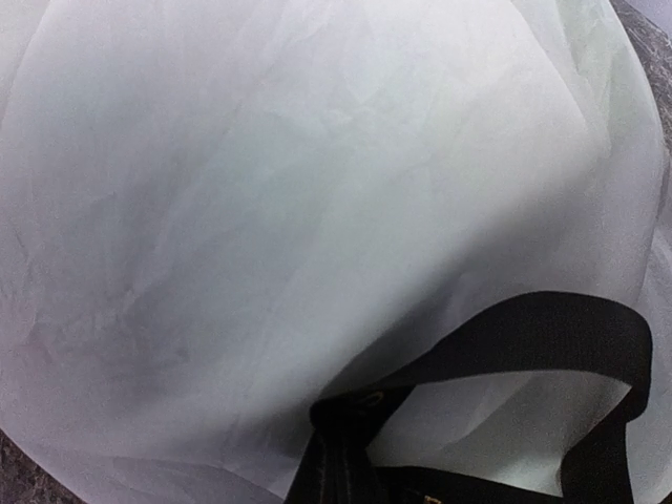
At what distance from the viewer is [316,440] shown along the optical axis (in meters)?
0.083

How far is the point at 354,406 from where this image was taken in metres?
0.089

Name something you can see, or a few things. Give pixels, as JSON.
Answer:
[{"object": "paper", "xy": [264, 210]}]
